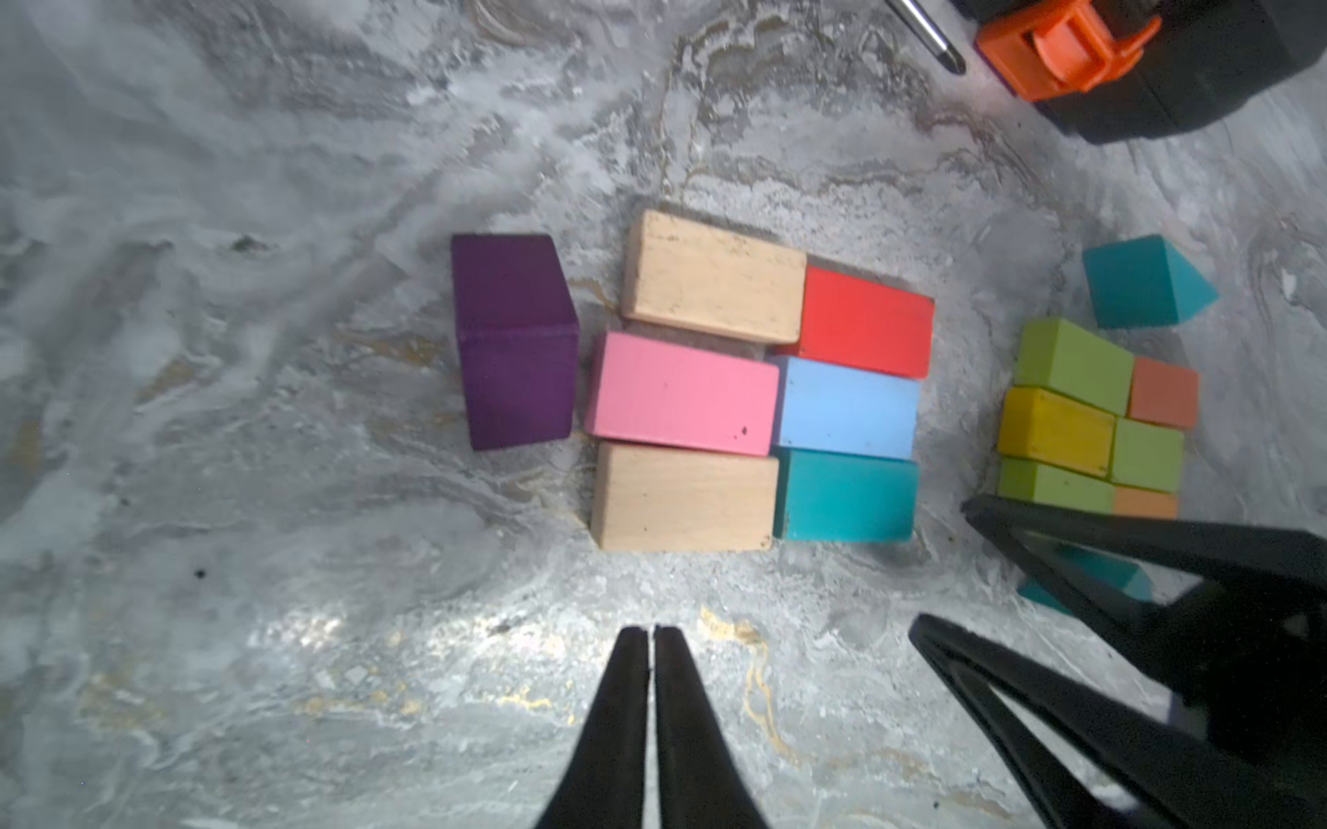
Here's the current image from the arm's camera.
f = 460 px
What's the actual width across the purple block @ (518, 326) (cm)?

Just about 2.8 cm.

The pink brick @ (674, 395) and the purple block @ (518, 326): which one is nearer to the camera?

That would be the purple block.

